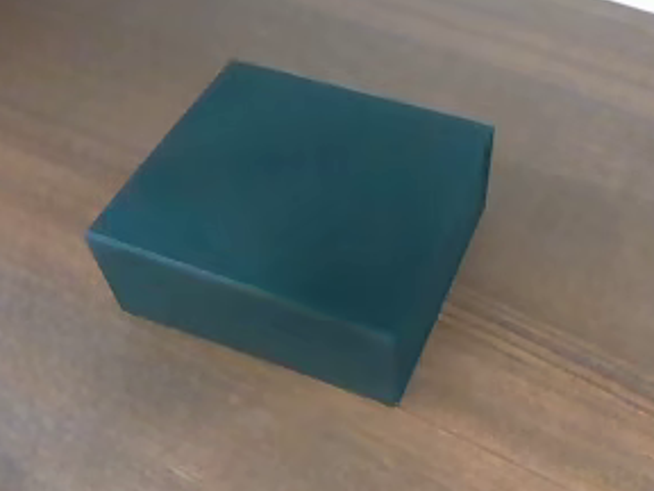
> Is the point at (416, 35) or the point at (126, 462) the nearer one?
point at (126, 462)
> depth of the point at (325, 419)
Give it in m. Digits only.
0.463
> What's the depth of the point at (26, 371) in this frame in m? Digits only.
0.509
